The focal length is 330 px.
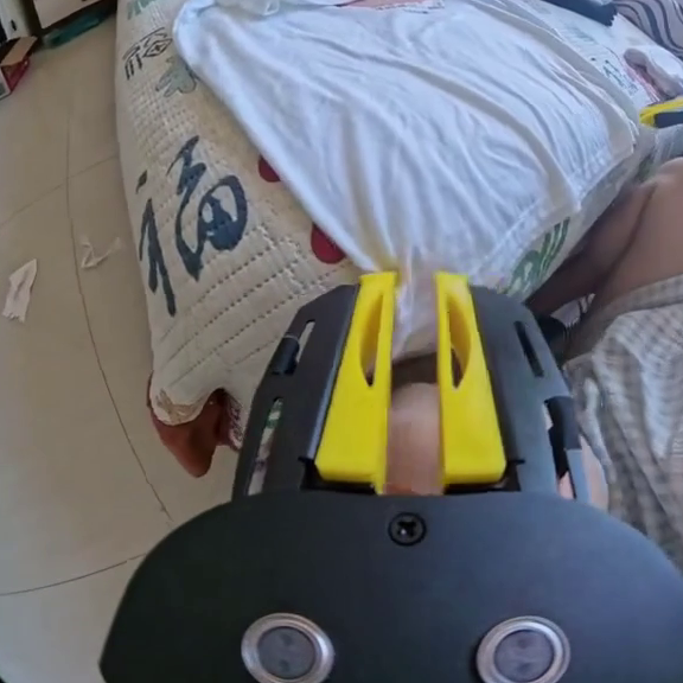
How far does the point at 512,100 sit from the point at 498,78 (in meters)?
0.037

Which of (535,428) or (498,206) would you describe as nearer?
(535,428)

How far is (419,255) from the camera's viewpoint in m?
0.194

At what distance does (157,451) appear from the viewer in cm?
61.8

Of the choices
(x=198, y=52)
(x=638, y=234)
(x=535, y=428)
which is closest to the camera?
(x=535, y=428)

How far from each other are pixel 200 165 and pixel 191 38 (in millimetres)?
195

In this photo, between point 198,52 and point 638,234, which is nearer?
point 198,52

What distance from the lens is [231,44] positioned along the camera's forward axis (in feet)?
0.736

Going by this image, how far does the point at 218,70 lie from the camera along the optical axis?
0.205 m

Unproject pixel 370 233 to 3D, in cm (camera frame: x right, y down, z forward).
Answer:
(1.5, -6.1, 18.1)

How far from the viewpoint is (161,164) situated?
0.199 metres

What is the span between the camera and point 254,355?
7.47 inches

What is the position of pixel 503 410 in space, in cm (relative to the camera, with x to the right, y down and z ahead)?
(3.6, 1.7, 7.0)

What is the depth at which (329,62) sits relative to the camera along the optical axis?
0.731ft

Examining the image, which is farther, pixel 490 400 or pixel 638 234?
pixel 638 234

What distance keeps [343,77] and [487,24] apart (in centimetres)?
30.1

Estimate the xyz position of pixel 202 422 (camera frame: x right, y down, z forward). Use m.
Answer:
(-0.129, 0.077, 0.300)

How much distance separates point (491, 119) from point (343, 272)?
0.677ft

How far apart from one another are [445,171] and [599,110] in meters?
0.301

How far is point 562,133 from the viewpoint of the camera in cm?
23.9

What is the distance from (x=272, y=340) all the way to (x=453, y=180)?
16.1cm

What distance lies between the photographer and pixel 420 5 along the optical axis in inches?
10.96

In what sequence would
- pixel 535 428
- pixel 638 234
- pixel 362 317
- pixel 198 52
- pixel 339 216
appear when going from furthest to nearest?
pixel 638 234
pixel 198 52
pixel 339 216
pixel 362 317
pixel 535 428
